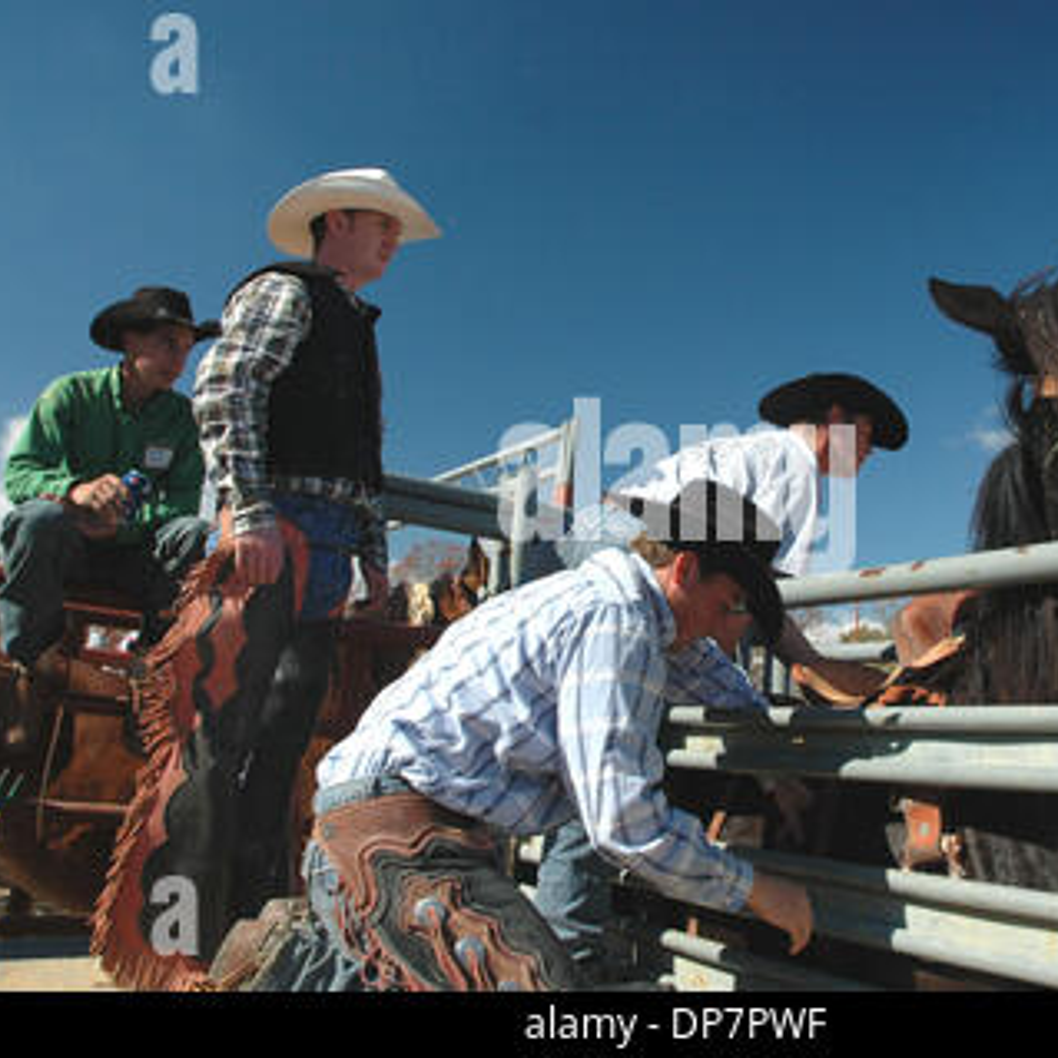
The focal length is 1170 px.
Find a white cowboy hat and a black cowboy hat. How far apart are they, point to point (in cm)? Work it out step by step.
White cowboy hat: pixel (343, 197), depth: about 276.2 cm
Black cowboy hat: pixel (721, 542), depth: about 197.7 cm
Gap in the image plane: about 117.9 cm
Depth gap = 276.2 - 197.7 = 78.5 cm
Distance = sqrt(gap in the image plane^2 + depth gap^2) = sqrt(117.9^2 + 78.5^2) = 141.6 cm
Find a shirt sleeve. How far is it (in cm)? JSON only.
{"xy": [635, 767], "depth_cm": 176.1}
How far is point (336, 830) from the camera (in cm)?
184.4
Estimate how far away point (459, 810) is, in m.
1.86
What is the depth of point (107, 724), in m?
2.98
